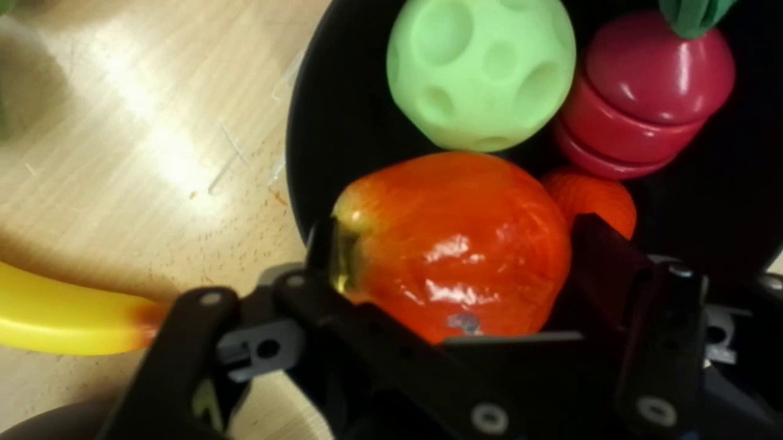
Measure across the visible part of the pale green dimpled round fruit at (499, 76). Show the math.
Actual span ≈ 6.1 cm
Edges: (387, 76), (572, 76)
Span in pixels = 572 - 387 = 185 px
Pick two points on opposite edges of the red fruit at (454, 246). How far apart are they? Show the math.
Actual span ≈ 7.1 cm
Edges: (345, 255), (568, 237)
Span in pixels = √((568 - 345)² + (255 - 237)²) = 224 px
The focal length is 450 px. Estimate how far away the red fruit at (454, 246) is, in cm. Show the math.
Distance from the camera = focal length × actual span / span in pixels = 450 × 7.1 / 224 = 14.3 cm
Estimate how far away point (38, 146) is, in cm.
22.7
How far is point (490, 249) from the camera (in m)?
0.129
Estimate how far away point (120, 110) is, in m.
0.217
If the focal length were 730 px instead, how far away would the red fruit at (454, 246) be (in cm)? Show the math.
Distance from the camera = focal length × actual span / span in pixels = 730 × 7.1 / 224 = 23.1 cm
